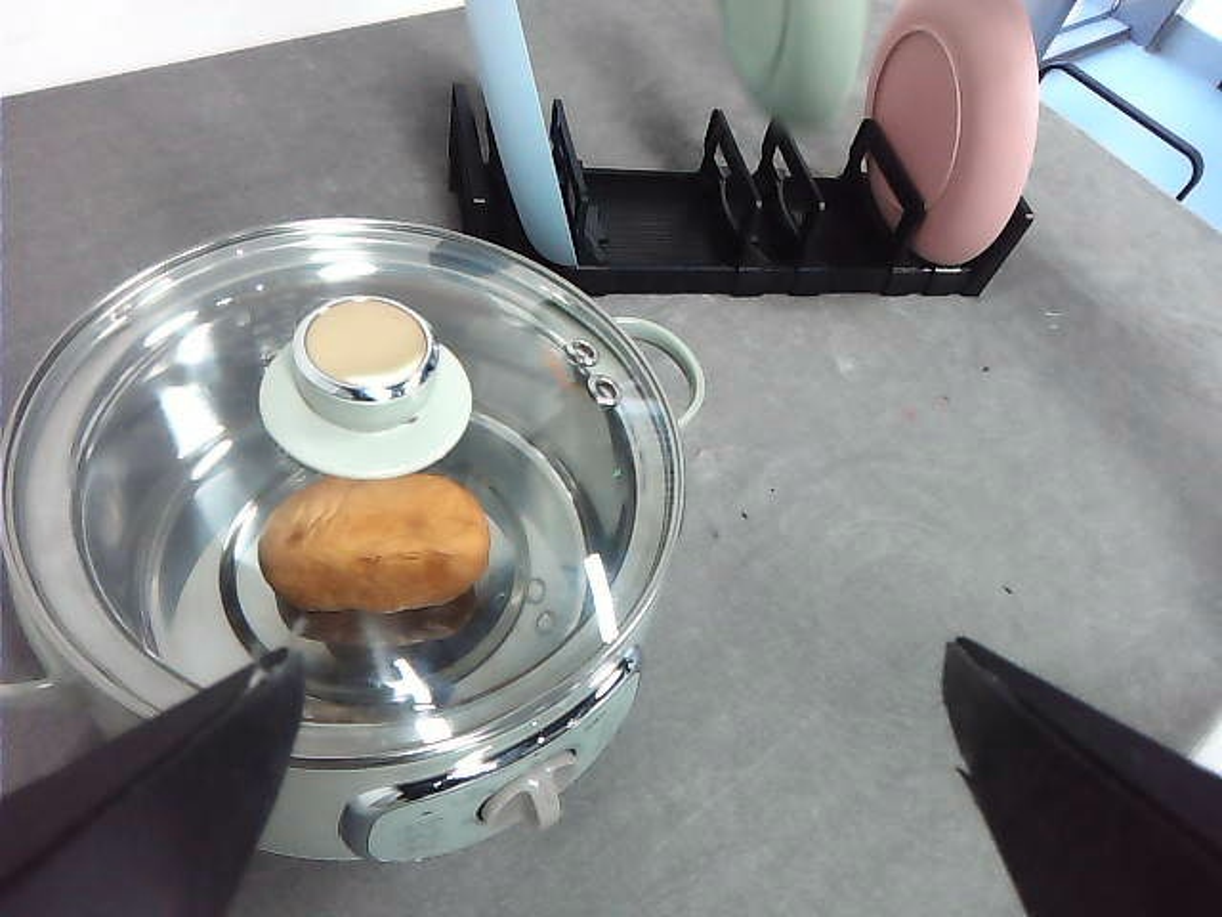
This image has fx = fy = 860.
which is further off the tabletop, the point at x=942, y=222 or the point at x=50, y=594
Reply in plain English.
Of the point at x=942, y=222 and the point at x=50, y=594, the point at x=50, y=594 is higher.
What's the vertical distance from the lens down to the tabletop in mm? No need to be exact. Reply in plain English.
The camera is 418 mm above the tabletop.
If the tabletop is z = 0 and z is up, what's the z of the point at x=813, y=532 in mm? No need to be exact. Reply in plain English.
The point at x=813, y=532 is 0 mm above the tabletop.
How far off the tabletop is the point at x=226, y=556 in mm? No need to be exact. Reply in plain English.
Relative to the tabletop, the height of the point at x=226, y=556 is 40 mm.
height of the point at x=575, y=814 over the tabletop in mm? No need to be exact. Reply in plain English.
Relative to the tabletop, the height of the point at x=575, y=814 is 0 mm.
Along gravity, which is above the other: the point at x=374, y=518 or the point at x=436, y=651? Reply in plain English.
Of the point at x=374, y=518 and the point at x=436, y=651, the point at x=374, y=518 is higher.
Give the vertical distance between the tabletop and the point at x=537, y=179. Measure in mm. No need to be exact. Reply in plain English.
Measured up from the tabletop, the point at x=537, y=179 is at 119 mm.
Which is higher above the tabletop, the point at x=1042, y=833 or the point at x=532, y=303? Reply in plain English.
The one that's higher is the point at x=1042, y=833.
